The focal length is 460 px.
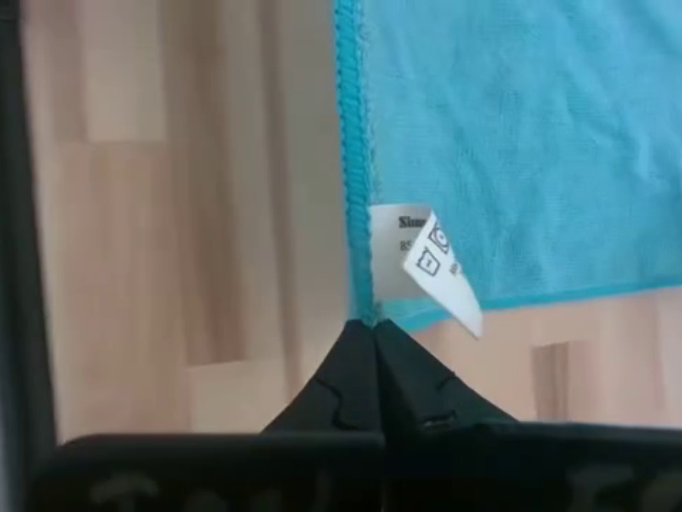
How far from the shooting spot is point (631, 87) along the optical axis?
244 mm

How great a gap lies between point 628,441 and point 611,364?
0.266 meters

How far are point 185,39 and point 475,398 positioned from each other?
198mm

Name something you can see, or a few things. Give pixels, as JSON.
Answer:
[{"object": "white label", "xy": [438, 263]}]

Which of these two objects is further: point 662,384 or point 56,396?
point 662,384

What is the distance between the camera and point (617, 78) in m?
0.243

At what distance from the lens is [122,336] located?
19.3 centimetres

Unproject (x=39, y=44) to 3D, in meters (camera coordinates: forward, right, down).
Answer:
(0.185, -0.125, -0.088)

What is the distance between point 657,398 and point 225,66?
296 millimetres

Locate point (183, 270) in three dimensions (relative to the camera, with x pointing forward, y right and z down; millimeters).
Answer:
(200, -69, 7)

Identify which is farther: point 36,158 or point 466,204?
point 466,204

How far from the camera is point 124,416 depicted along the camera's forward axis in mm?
192

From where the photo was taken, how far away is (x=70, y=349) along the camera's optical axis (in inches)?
7.36

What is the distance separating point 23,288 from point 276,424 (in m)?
0.173

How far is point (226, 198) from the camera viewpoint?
0.206m

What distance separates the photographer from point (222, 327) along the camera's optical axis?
204mm

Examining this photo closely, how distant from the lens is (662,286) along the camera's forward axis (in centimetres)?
27.4

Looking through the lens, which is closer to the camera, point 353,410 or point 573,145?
point 353,410
